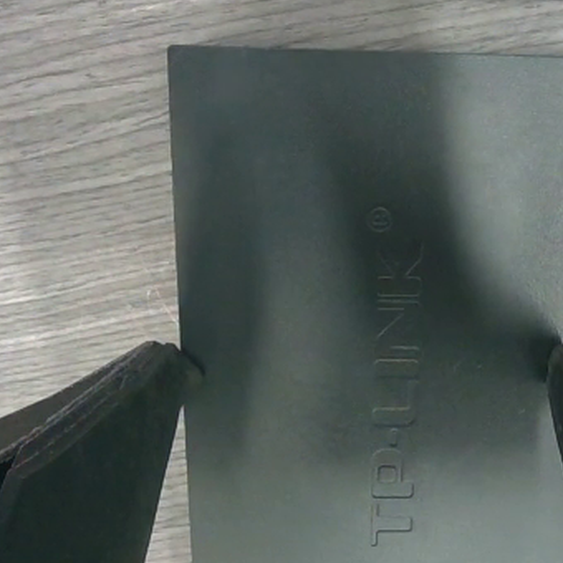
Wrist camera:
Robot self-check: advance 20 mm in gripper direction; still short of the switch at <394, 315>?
no
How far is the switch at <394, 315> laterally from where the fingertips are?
right by 7 mm
